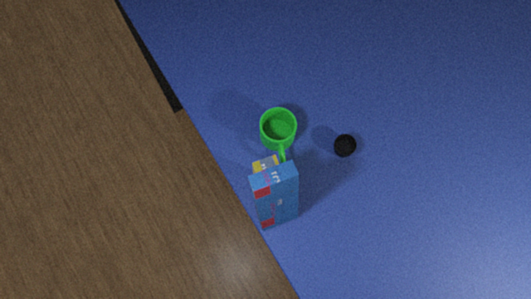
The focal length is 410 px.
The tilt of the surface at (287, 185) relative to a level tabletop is 79°.
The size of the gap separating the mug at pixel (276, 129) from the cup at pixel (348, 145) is 8.5 centimeters.
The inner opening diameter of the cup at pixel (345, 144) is 4.6 centimeters.
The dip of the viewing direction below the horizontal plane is 73°.
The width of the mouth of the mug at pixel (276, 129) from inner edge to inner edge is 6.9 centimeters.
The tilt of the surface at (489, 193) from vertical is 90°.
